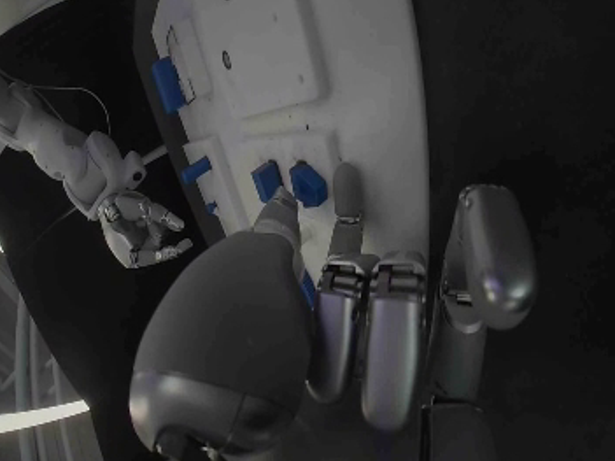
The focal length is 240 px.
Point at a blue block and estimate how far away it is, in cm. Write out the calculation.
Position in the image: (309, 186)
Edges: (292, 167), (321, 202)
Span in pixels = √((321 − 292)² + (202 − 167)²) = 45 px
Real span ≈ 2.6 cm
Distance from the camera = focal length × real span ÷ span in pixels = 240 × 2.6 ÷ 45 = 13.9 cm
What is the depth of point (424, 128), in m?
0.091
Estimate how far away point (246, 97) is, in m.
0.167
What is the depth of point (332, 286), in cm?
8.9
